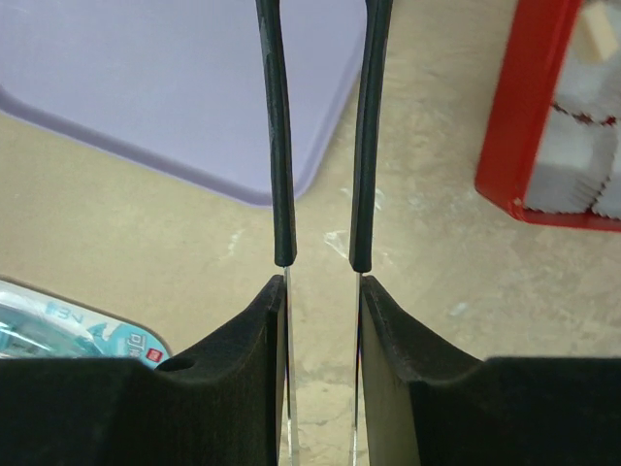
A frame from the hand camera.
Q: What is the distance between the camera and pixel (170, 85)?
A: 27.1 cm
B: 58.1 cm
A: A
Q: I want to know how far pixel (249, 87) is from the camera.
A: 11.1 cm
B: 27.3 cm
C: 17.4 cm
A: B
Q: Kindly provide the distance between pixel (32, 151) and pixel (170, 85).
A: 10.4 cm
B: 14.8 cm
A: A
